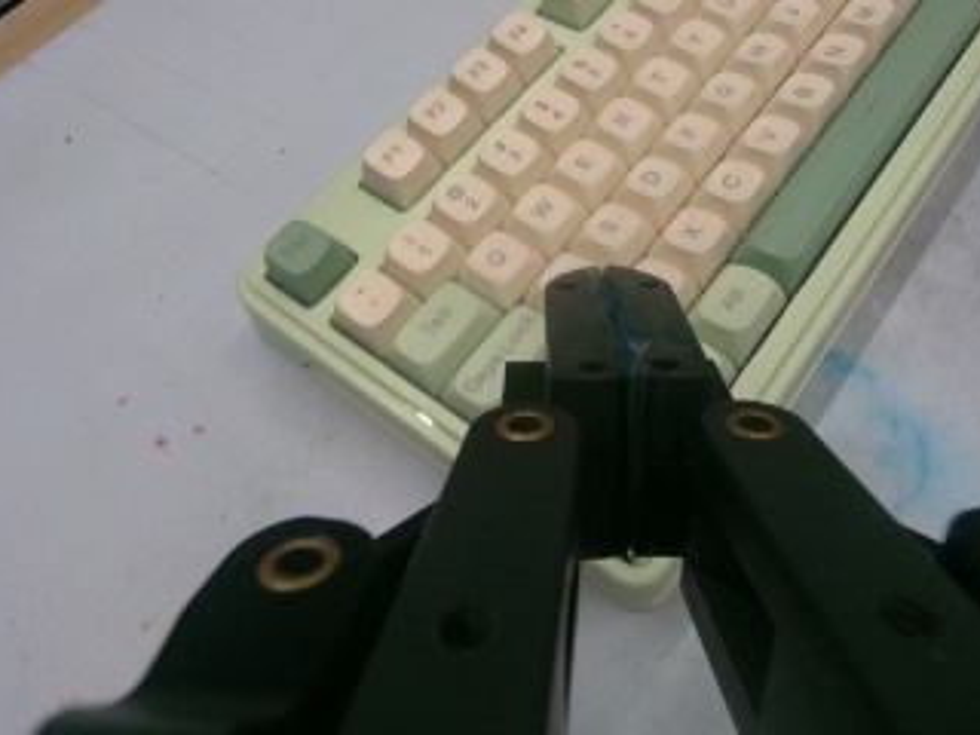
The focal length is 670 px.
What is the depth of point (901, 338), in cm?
17.7
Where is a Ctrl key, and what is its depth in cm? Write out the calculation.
Pixel: (307, 258)
Edges: (277, 287), (327, 237)
Size in pixels = √((327 - 277)² + (287 - 237)²) = 71 px
Physical size ≈ 1.9 cm
Distance = focal length · physical size / size in pixels = 670 · 1.9 / 71 = 17.9 cm
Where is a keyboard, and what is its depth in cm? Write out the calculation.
Pixel: (699, 142)
Edges: (244, 275), (955, 150)
Size in pixels = √((955 - 244)² + (275 - 150)²) = 722 px
Physical size ≈ 20.2 cm
Distance = focal length · physical size / size in pixels = 670 · 20.2 / 722 = 18.7 cm
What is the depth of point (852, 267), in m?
0.167
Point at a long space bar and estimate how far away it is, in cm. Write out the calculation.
Pixel: (797, 222)
Edges: (838, 114), (890, 151)
Size in pixels = √((890 - 838)² + (151 - 114)²) = 64 px
Physical size ≈ 1.7 cm
Distance = focal length · physical size / size in pixels = 670 · 1.7 / 64 = 17.8 cm
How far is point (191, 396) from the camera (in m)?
0.205
